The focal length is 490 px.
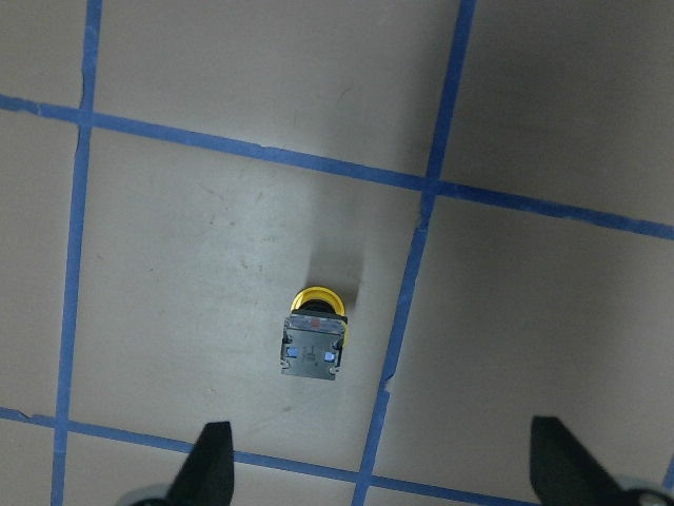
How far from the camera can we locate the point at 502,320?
0.362 m

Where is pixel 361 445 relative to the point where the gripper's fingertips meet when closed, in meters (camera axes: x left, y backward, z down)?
(-0.005, -0.226, 0.093)

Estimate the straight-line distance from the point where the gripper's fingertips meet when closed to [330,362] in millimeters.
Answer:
130

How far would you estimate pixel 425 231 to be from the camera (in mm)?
348

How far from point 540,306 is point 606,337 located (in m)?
0.057

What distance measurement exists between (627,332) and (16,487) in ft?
1.629

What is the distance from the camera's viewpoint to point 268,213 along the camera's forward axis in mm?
345

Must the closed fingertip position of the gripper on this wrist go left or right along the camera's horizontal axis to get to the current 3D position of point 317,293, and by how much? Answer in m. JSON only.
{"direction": "left", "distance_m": 0.029}

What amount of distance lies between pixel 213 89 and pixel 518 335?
28.0cm

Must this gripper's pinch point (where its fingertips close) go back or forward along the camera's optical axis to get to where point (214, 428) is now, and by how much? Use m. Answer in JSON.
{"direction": "back", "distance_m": 0.020}

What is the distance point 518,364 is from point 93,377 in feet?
1.065

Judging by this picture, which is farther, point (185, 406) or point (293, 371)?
point (185, 406)

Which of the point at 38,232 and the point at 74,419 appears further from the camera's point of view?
the point at 74,419

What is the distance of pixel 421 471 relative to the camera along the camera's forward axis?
15.39 inches

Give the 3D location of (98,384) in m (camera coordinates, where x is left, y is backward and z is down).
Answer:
(0.186, -0.375, 0.099)

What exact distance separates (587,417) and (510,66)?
270mm

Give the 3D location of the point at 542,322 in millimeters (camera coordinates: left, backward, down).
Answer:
(-151, -362, 50)

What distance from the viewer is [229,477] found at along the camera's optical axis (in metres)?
0.141

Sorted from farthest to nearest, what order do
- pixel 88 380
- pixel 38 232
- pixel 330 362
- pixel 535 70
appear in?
pixel 88 380 → pixel 38 232 → pixel 535 70 → pixel 330 362

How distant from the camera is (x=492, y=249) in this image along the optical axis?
35.0cm

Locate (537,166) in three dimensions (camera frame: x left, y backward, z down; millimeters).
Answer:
(-136, -337, -61)

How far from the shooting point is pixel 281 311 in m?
0.362

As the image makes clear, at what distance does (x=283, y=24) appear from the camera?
0.318m

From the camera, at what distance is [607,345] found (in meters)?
0.366

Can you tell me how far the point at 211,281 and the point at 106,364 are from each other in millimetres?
106

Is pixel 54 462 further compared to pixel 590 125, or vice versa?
pixel 54 462

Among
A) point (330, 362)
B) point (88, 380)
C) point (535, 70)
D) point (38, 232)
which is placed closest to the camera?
point (330, 362)
